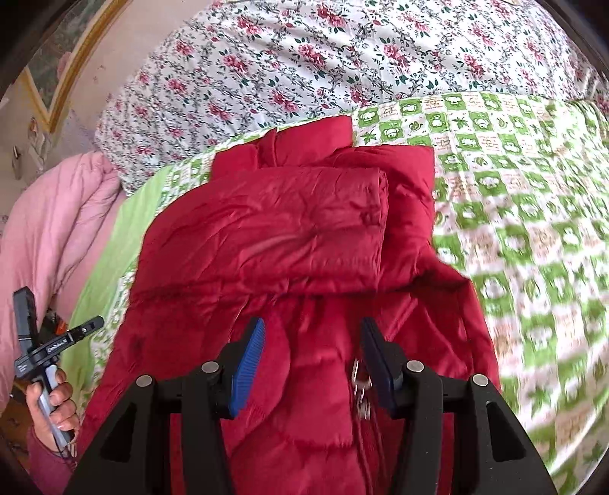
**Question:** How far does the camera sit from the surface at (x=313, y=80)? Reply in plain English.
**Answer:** 34 centimeters from the camera.

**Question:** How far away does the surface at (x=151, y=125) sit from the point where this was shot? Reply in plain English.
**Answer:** Around 42 centimeters.

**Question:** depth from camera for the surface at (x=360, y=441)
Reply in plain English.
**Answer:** 12 centimeters.

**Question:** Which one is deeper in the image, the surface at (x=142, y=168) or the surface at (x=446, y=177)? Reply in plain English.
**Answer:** That's the surface at (x=142, y=168).

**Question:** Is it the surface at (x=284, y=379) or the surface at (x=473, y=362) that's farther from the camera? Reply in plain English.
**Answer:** The surface at (x=284, y=379), I'd say.

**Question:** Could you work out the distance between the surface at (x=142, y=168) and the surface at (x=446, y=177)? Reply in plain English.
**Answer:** It's about 75 centimeters.

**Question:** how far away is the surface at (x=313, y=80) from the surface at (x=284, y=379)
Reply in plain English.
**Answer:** 46 centimeters

